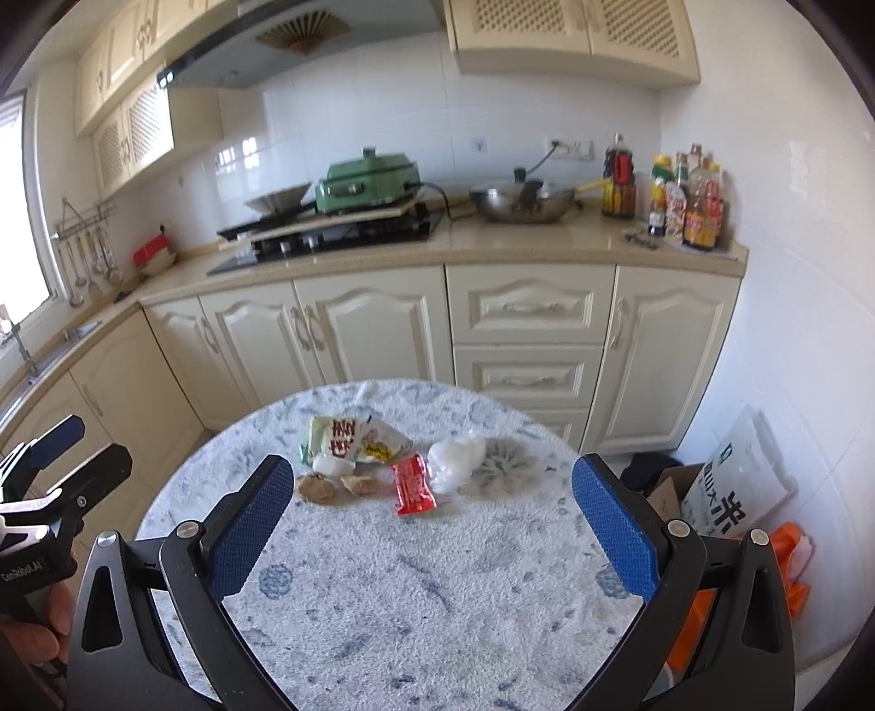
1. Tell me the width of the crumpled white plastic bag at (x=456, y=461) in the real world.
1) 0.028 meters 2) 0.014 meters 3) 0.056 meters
3
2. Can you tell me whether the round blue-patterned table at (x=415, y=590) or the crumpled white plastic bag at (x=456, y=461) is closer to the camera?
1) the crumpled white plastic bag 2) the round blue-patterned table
2
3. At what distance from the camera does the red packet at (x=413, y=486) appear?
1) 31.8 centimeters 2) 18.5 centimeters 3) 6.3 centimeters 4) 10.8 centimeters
1
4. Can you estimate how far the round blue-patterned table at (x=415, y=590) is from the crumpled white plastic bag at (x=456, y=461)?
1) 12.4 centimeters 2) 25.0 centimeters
1
